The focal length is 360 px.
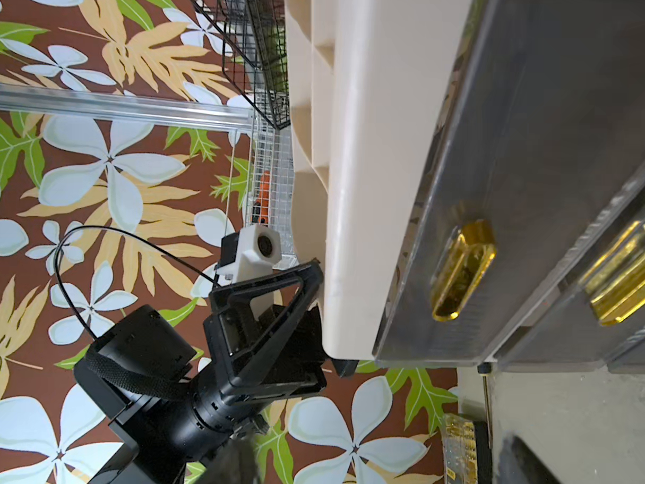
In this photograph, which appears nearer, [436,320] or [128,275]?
[436,320]

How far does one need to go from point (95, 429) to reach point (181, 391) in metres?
0.513

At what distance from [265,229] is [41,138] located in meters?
0.707

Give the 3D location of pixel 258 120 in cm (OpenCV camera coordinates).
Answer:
(-11.6, -21.7, 72.0)

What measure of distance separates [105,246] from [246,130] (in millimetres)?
348

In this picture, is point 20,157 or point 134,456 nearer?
point 134,456

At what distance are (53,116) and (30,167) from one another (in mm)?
106

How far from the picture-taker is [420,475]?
662 millimetres

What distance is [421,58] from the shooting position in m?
0.080

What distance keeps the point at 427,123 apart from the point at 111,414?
33.6 centimetres

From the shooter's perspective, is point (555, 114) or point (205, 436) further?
point (205, 436)

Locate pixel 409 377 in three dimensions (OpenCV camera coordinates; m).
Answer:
(0.179, 0.257, 0.700)

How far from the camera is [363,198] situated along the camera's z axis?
0.114 metres

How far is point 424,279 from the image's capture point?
0.136 metres

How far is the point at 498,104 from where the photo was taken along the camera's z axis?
0.270ft

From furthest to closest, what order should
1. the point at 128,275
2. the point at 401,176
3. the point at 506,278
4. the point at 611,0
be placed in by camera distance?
the point at 128,275 → the point at 506,278 → the point at 401,176 → the point at 611,0

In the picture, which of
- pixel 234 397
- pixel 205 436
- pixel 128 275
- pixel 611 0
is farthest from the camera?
pixel 128 275

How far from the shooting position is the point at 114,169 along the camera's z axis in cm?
78.9

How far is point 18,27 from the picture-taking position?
2.034 ft

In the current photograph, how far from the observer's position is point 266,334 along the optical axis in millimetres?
230

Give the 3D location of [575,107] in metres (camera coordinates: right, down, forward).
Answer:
(0.062, -0.031, 0.080)

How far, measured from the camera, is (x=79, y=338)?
0.718 meters

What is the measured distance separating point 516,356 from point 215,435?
0.782ft
